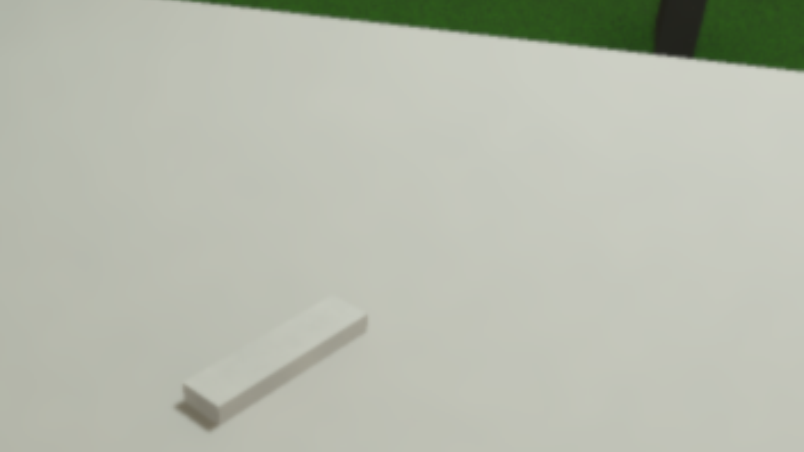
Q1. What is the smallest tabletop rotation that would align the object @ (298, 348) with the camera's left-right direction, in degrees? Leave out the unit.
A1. 51

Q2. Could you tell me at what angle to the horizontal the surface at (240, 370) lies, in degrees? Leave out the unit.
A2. 0

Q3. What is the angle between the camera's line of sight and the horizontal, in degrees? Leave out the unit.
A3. 29

